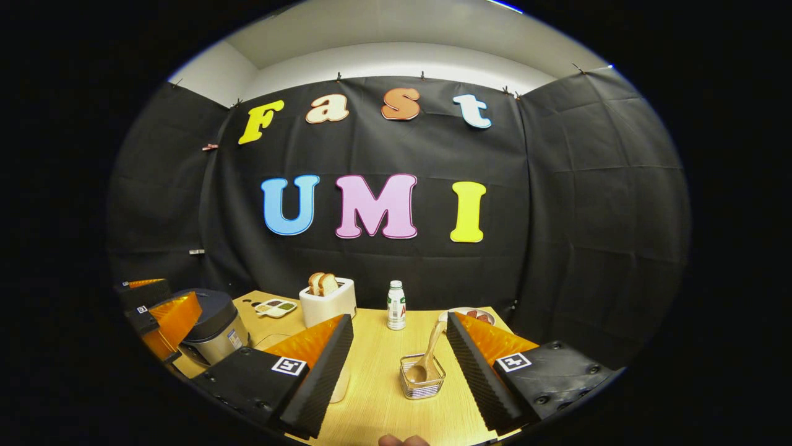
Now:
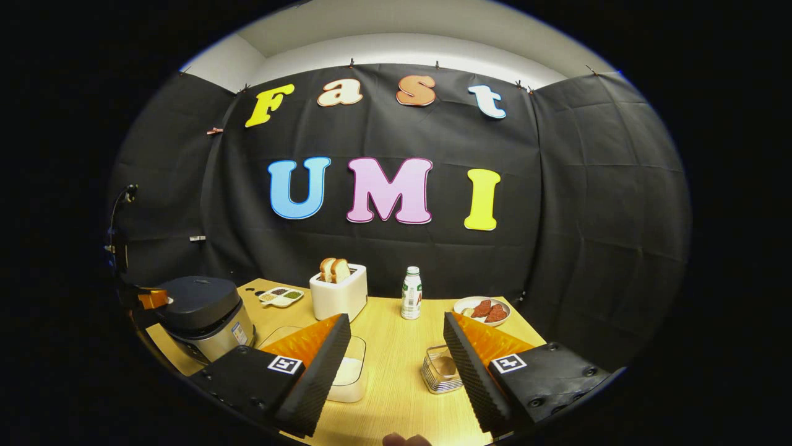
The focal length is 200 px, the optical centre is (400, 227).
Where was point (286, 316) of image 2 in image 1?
[280, 325]
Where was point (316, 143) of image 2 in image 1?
[305, 161]
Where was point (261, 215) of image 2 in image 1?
[256, 231]
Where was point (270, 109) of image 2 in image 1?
[261, 126]
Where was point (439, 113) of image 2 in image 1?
[424, 126]
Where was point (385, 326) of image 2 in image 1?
[371, 336]
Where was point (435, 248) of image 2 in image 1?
[422, 261]
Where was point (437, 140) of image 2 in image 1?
[422, 154]
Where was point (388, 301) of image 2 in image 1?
[375, 313]
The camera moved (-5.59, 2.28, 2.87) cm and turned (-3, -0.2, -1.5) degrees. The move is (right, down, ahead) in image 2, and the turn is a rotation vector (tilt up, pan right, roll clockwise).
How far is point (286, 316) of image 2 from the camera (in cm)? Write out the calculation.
In image 1: (280, 325)
Lens distortion: too large to triangulate
Depth ≈ 52.3 cm
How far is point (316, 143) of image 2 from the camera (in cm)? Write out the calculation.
In image 1: (305, 161)
Lens distortion: too large to triangulate
Depth ≈ 79.7 cm
